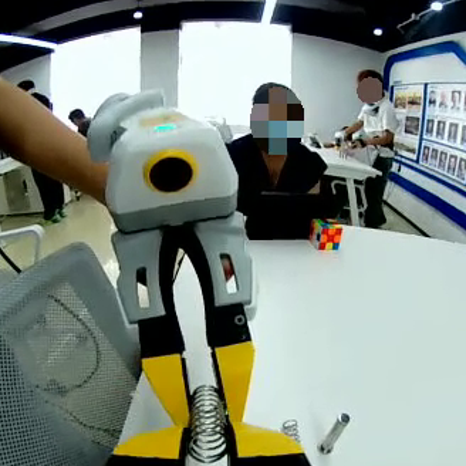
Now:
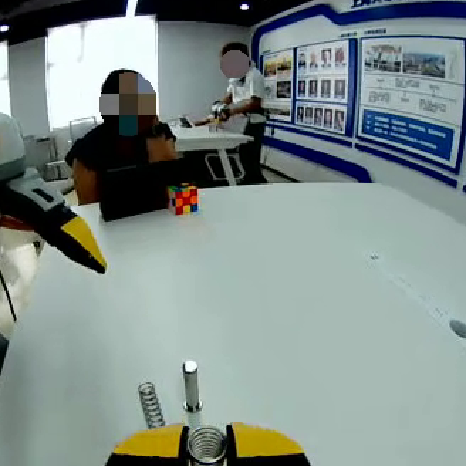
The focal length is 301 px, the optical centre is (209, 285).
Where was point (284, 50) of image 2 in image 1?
[415, 84]
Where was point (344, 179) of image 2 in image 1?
[460, 234]
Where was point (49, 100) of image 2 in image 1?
[179, 93]
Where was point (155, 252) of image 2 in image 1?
[299, 286]
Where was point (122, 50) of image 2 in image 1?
[256, 56]
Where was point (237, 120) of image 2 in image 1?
[368, 151]
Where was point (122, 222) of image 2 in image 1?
[266, 244]
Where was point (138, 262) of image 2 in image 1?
[283, 292]
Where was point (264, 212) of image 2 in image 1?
[397, 265]
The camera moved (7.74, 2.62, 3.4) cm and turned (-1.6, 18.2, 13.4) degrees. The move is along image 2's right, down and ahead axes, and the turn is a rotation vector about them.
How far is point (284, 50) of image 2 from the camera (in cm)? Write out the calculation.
Same point in image 1: (415, 84)
Lens distortion: too large to triangulate
Depth ≈ 294.0 cm
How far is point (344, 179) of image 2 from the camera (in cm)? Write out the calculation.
Same point in image 1: (460, 234)
Lens distortion: too large to triangulate
Depth ≈ 274.3 cm
